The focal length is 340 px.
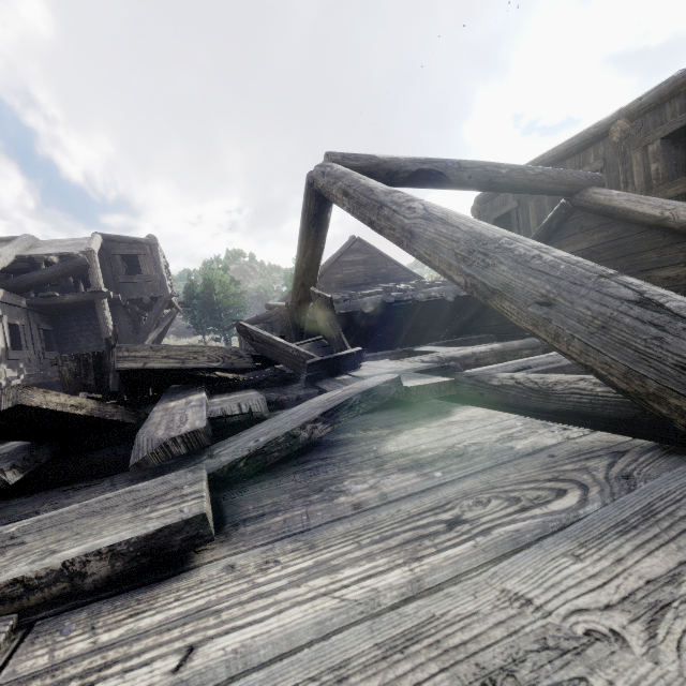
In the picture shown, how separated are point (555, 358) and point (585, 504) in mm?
2539

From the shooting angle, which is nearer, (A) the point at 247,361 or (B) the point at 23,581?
(B) the point at 23,581

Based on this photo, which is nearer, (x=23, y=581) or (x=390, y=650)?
(x=390, y=650)

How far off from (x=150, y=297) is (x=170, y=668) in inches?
721

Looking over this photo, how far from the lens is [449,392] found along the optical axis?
229 cm

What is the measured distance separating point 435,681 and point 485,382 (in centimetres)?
223

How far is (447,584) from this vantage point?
776 millimetres

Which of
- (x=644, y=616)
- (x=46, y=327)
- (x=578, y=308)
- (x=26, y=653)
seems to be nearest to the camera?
(x=644, y=616)

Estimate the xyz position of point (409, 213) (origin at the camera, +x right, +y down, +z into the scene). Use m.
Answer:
(0.53, -1.02, 2.70)

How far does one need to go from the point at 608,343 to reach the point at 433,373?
1.68m

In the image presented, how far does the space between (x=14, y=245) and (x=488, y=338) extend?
16.8 m

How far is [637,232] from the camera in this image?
5379mm

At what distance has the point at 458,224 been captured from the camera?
229 centimetres

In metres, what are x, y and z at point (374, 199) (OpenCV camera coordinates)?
(0.30, -1.34, 3.21)

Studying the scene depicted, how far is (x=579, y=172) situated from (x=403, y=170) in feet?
11.1

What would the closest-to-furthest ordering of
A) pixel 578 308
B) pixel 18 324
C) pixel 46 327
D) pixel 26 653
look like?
1. pixel 26 653
2. pixel 578 308
3. pixel 18 324
4. pixel 46 327

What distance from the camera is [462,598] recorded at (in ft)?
2.39

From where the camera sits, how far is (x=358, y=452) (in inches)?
68.0

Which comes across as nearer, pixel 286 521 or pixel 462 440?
pixel 286 521

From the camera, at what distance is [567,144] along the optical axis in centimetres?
866

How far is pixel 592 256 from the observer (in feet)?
19.9

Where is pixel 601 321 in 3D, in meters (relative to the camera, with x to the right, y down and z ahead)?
(1.07, -0.09, 1.41)

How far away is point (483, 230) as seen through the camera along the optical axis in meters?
2.11
